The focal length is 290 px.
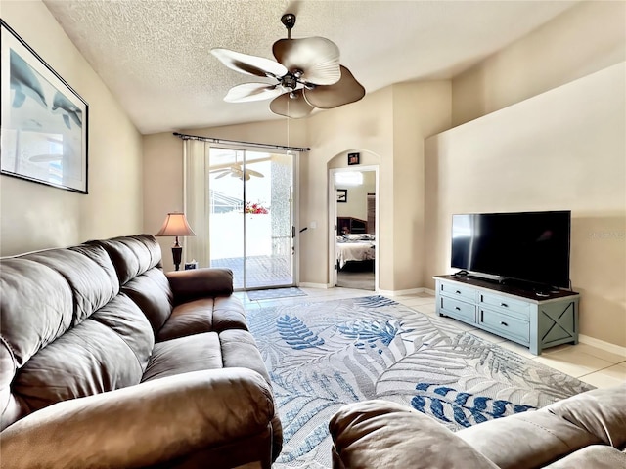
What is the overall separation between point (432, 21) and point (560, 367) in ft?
10.5

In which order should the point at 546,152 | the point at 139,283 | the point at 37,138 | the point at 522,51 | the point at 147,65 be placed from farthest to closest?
the point at 522,51, the point at 546,152, the point at 147,65, the point at 139,283, the point at 37,138

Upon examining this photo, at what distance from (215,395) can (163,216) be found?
4.08 m

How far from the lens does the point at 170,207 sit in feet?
14.2

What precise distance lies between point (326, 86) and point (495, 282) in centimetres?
265

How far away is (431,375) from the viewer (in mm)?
2135

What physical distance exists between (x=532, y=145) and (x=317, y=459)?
3.50 metres

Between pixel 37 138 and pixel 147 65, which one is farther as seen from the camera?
pixel 147 65

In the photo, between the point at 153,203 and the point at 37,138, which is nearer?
the point at 37,138

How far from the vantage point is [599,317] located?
2611 millimetres

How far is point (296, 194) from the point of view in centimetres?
502

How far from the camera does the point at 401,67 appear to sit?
377 cm

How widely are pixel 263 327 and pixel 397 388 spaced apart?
1.58 meters

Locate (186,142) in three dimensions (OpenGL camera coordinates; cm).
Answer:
(-185, 135, -429)

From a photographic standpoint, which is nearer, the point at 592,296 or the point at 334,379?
the point at 334,379

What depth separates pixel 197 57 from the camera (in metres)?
2.51

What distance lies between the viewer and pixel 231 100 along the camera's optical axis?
2.66 metres

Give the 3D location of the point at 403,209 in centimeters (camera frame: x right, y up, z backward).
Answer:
(139, 38, -451)

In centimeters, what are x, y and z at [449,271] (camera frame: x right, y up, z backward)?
(194, -52, -418)

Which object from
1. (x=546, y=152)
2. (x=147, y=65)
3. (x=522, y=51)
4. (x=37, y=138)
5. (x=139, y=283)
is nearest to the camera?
(x=37, y=138)

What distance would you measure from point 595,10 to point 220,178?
15.6 feet

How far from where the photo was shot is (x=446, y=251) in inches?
167

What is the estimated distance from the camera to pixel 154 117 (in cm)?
363
